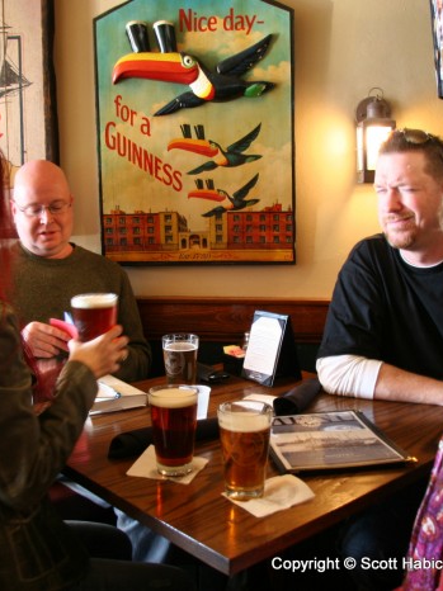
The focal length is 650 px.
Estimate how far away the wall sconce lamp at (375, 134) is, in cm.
241.2
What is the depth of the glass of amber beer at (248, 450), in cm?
116.4
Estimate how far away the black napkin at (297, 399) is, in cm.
168.0
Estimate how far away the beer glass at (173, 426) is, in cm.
127.2
